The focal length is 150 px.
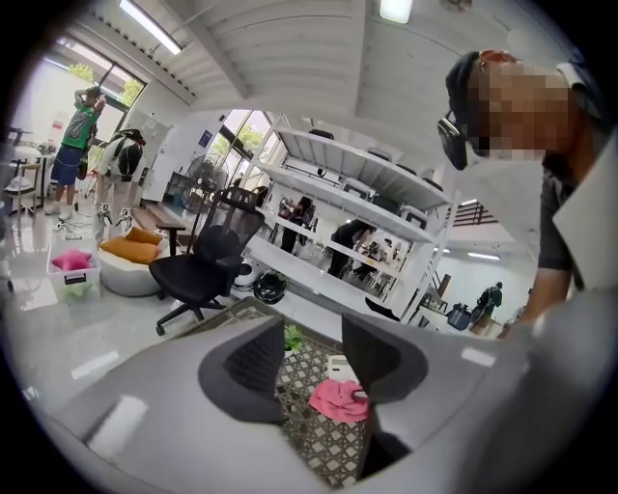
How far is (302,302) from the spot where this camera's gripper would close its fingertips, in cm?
174.2

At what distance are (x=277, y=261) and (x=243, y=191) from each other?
716mm

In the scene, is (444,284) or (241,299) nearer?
(241,299)

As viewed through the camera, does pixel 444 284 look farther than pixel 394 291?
Yes

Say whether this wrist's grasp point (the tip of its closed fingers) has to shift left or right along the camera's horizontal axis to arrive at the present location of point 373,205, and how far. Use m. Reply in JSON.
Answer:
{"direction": "right", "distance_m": 0.503}

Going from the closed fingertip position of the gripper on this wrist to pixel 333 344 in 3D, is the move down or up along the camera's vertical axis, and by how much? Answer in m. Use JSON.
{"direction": "down", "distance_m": 0.383}

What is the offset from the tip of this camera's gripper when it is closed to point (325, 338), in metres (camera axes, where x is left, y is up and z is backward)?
(-0.057, -0.358, -0.468)

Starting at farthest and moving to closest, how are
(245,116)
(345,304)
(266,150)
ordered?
(266,150) → (245,116) → (345,304)

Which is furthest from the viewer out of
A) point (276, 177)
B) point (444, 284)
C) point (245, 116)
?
point (245, 116)

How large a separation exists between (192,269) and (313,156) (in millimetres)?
1685

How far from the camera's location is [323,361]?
452mm

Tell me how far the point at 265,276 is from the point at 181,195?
373.2 centimetres

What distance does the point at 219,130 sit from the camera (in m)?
3.263

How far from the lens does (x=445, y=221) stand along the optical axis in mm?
1249

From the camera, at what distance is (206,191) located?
151.9 centimetres

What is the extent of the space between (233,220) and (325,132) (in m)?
1.323

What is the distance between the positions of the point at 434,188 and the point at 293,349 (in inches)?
61.97

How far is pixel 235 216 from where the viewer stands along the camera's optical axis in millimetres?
1133

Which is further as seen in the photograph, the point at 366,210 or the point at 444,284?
the point at 444,284

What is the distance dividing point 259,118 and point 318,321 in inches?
276.95

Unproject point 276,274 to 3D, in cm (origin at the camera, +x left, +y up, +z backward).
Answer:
(38.7, -32.5, -158.4)

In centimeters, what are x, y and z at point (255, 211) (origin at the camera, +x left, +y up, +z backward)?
(47.1, 28.6, -116.4)

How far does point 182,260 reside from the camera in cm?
90.7

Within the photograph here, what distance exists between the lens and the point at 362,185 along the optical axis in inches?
52.99

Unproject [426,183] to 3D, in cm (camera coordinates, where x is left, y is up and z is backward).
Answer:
(-102.9, 55.4, -104.1)

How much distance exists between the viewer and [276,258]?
4.829 feet

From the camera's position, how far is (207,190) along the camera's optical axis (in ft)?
4.959
